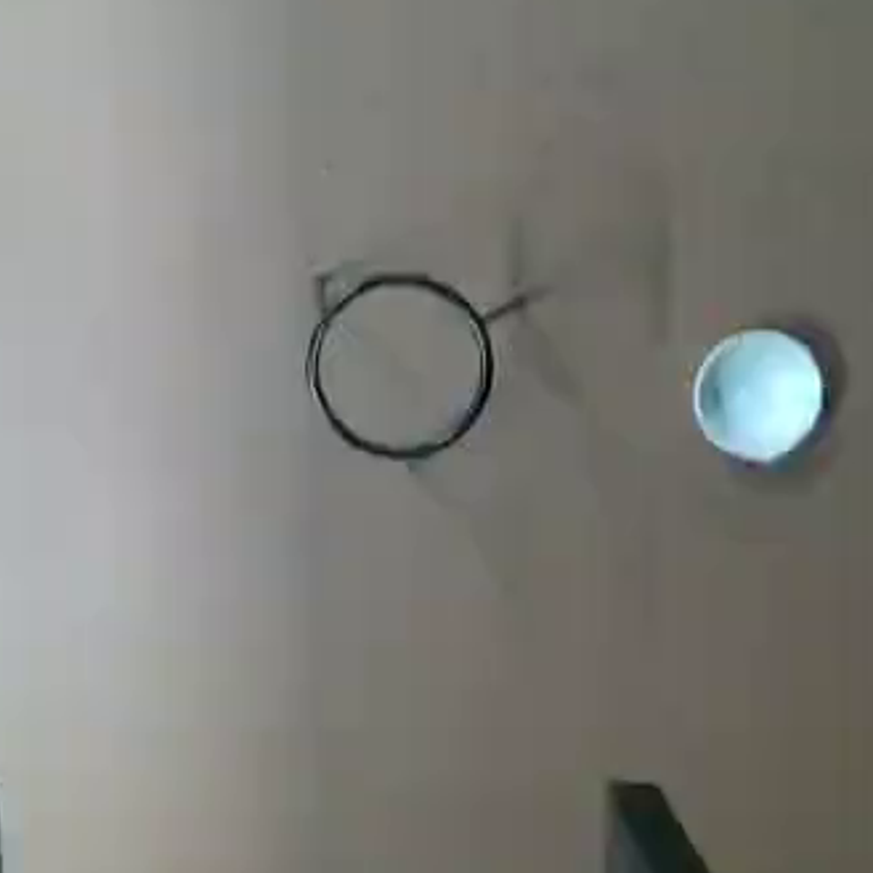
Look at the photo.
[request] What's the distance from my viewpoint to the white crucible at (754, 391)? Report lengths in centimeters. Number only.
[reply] 55.0
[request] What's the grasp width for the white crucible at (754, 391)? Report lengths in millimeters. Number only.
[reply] 67
